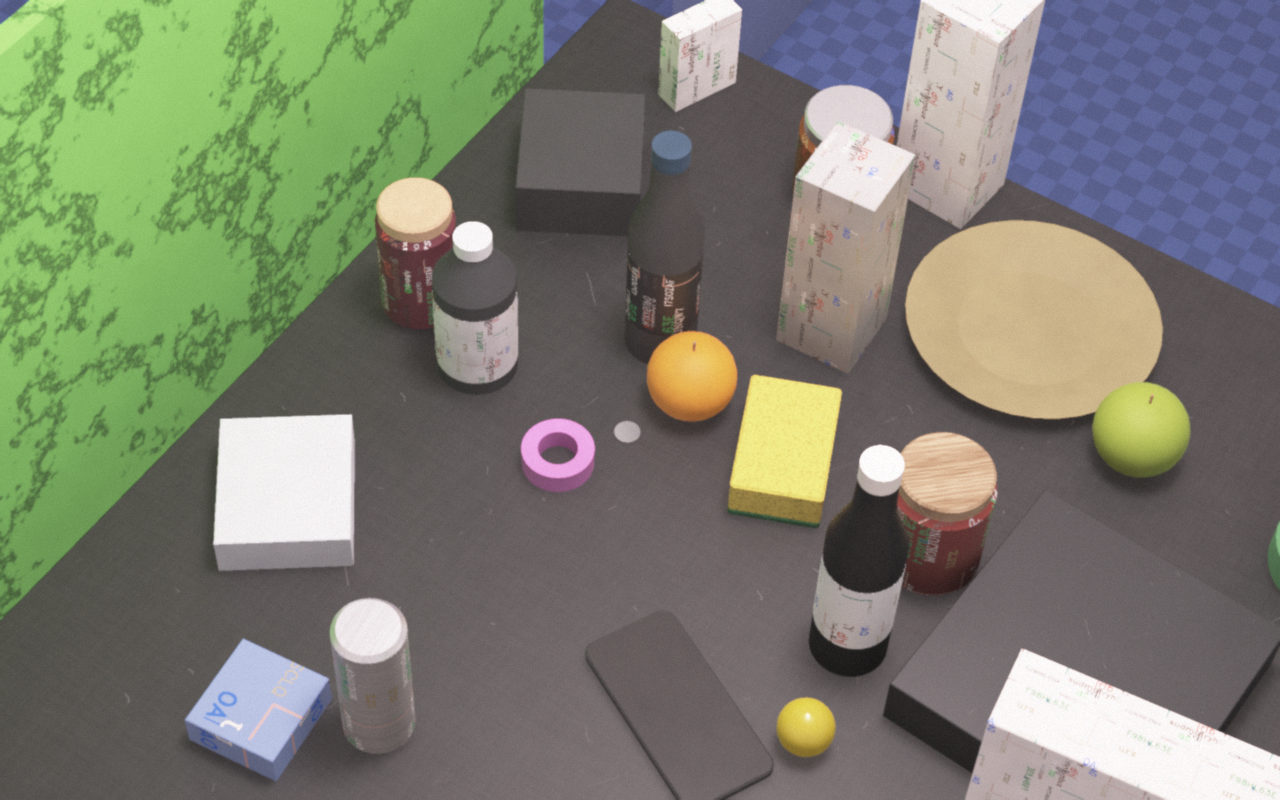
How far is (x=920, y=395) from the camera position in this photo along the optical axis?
1.931 meters

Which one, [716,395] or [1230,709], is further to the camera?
[716,395]

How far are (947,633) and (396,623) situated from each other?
41.0cm

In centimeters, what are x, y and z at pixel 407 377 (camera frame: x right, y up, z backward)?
(-19.0, 1.8, -192.7)

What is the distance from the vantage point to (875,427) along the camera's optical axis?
191.0cm

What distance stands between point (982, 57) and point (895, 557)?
460mm

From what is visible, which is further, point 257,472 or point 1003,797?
point 257,472

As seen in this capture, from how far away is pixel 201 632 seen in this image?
1.773m

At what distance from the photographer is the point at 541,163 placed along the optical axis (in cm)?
200.0

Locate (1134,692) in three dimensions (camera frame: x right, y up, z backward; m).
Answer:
(0.358, -0.212, -1.710)

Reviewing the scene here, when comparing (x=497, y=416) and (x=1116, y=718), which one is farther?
(x=497, y=416)

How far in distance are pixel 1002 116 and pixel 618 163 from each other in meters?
0.325

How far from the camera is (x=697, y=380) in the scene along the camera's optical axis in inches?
73.16

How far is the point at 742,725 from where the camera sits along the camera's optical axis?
1.729 meters

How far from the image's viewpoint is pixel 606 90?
2.133m

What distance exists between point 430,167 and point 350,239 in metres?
0.124

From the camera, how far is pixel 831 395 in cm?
187.9
